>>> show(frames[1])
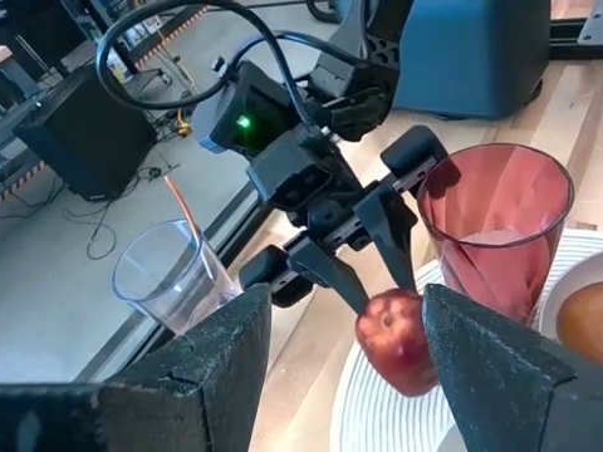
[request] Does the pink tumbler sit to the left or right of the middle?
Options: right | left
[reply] right
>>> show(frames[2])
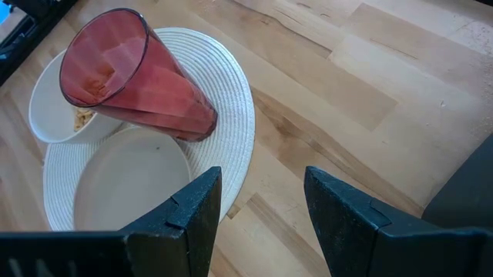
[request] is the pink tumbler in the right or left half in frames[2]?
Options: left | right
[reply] left
